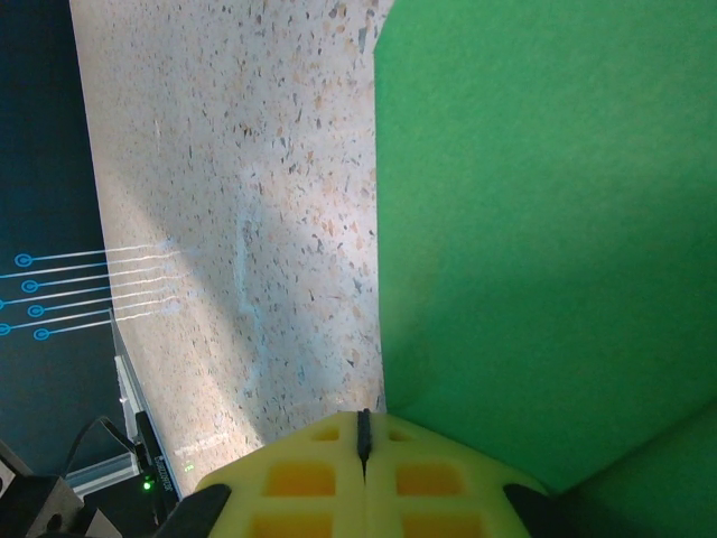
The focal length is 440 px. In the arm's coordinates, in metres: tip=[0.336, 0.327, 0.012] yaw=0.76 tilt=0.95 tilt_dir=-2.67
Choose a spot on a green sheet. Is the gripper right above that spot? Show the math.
Green sheet: at (546, 129)
Where the gripper would land: (389, 426)
Offset right in the picture ≈ 0.033 m
Offset up in the picture ≈ 0.060 m
Picture right, in the arm's axes = (cos(yaw), sin(yaw)) = (cos(0.76), sin(0.76)) = (0.725, 0.689)
Picture up, in the arm's axes = (-sin(yaw), cos(yaw)) = (-0.689, 0.725)
Move = offset right * picture right + offset up * picture up = 0.033 * (0.725, 0.689) + 0.060 * (-0.689, 0.725) = (-0.017, 0.066) m
New position = tip + move = (0.336, 0.327) + (-0.017, 0.066) = (0.319, 0.393) m
Distance to move = sqrt((-0.017)^2 + 0.066^2) = 0.068 m
Lined up (within 0.02 m)? 0.068 >= 0.02, so no
